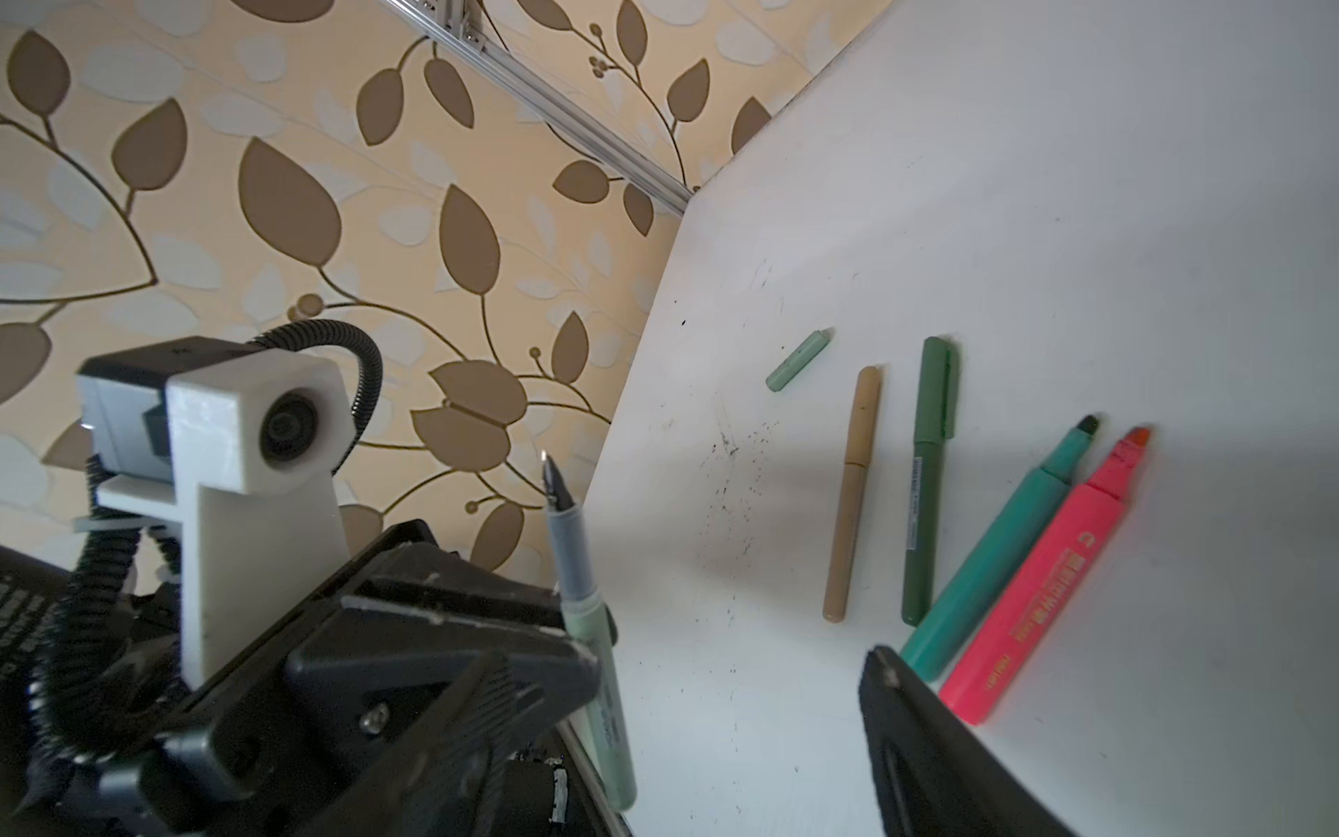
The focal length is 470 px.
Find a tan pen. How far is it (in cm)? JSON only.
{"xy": [867, 385], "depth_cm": 28.0}
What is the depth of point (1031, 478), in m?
0.189
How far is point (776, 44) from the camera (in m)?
0.556
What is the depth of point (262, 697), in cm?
12.3
